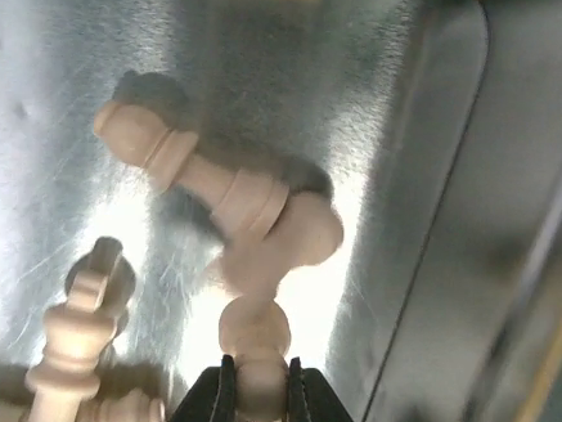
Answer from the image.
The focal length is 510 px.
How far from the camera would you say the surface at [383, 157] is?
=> about 120mm
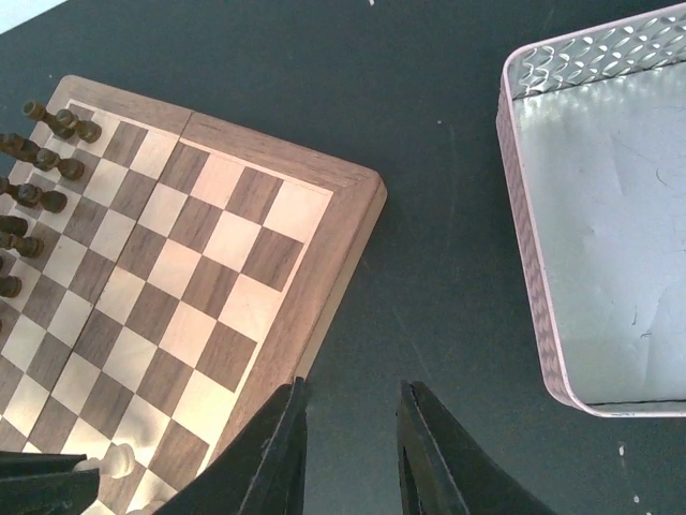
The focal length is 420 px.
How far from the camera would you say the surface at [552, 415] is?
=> about 205mm
